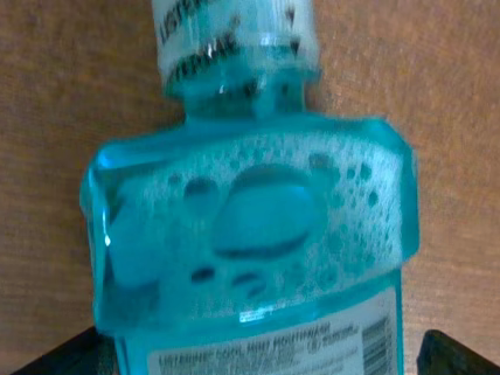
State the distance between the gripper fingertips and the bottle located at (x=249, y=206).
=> It measures 4.7 centimeters.
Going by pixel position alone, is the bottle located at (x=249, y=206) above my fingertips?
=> Yes.
